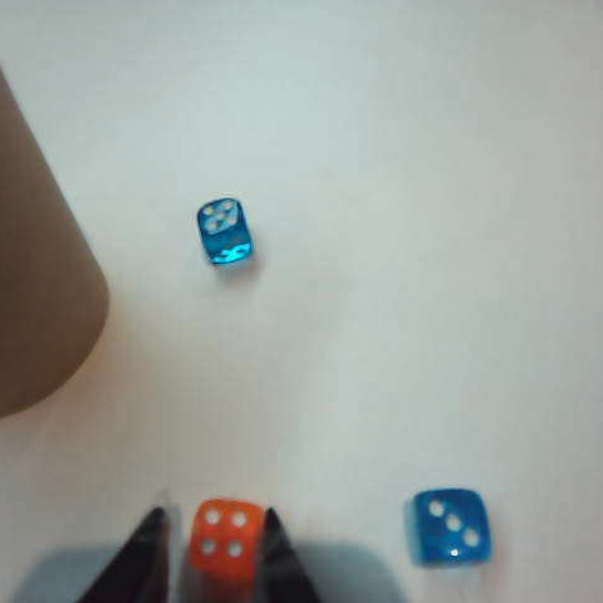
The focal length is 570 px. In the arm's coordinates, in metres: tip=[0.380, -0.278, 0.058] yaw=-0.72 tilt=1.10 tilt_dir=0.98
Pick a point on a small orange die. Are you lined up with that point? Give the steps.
Small orange die: pixel (225, 537)
Going straight down, the gripper lands at: (223, 538)
Offset right in the image ≈ 0.001 m
Offset up in the image ≈ 0.001 m
Image right, in the arm's axes = (cos(yaw), sin(yaw)) = (cos(-0.72), sin(-0.72)) = (0.752, -0.659)
Image up, in the arm's axes = (-sin(yaw), cos(yaw)) = (0.659, 0.752)
Move = offset right × image right + offset up × image up = 0.001 × (0.752, -0.659) + 0.001 × (0.659, 0.752) = (0.001, 0.000) m
New position = tip + move = (0.380, -0.278) + (0.001, 0.000) = (0.381, -0.278) m
Length of the move = √(0.001² + 0.000²) = 0.001 m
Lined up (within 0.02 m)? 0.001 < 0.02, so yes
